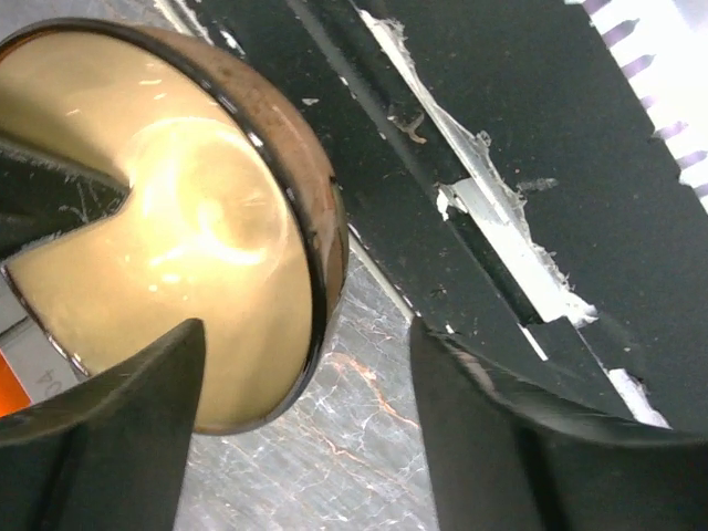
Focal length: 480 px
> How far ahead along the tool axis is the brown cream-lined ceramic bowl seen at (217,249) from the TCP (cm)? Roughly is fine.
About 5 cm.
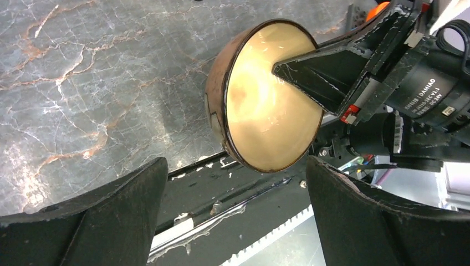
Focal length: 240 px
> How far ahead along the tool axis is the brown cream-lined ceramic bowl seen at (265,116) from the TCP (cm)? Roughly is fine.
About 10 cm.
